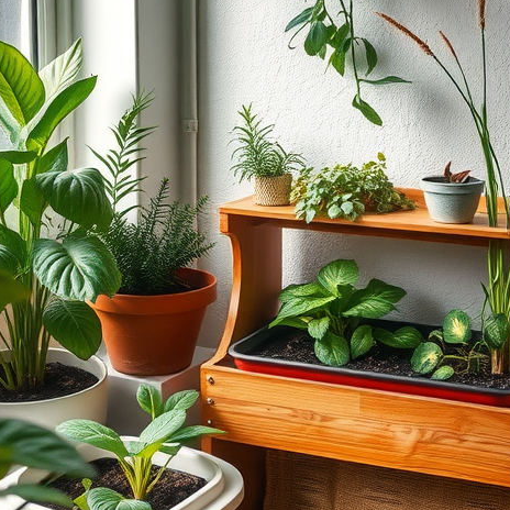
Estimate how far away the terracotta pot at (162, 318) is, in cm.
201.2
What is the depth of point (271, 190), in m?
1.962
